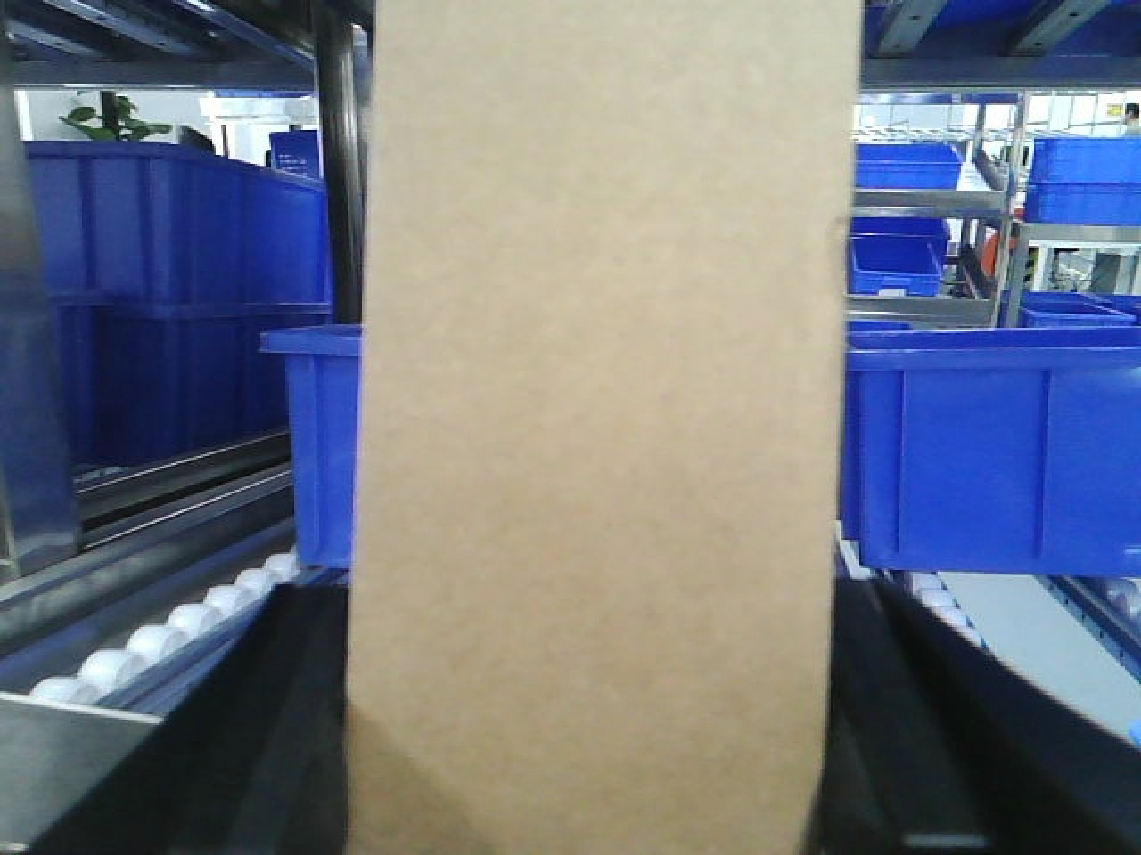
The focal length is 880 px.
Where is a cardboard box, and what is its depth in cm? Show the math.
Position in the image: (598, 430)
Opposite edges: (363, 417), (838, 437)
Span in the image = sqrt((838 - 363)**2 + (437 - 417)**2) = 475 px
Real span ~ 4.7 cm
Depth = focal length * real span / span in the image = 880 * 4.7 / 475 = 8.7 cm
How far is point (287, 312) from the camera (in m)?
1.069
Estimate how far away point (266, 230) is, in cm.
102.6
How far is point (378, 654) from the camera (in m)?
0.088
